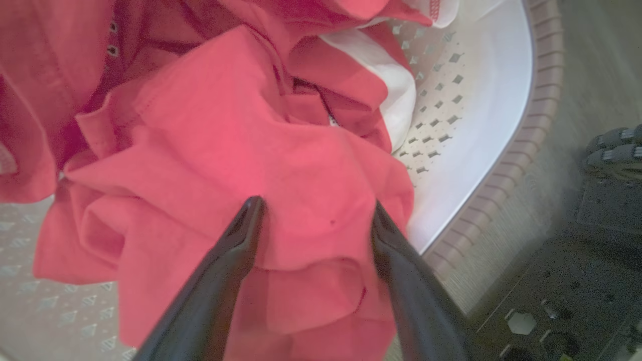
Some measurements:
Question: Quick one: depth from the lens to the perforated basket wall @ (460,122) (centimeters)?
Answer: approximately 14.7 centimeters

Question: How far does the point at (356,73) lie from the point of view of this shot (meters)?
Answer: approximately 0.143 meters

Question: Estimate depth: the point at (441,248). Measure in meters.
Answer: approximately 0.106 meters

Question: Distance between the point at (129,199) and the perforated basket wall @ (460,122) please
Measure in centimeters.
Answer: approximately 17.6 centimeters

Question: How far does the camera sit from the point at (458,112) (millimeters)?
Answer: approximately 151 millimeters

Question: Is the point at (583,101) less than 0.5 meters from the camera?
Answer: yes

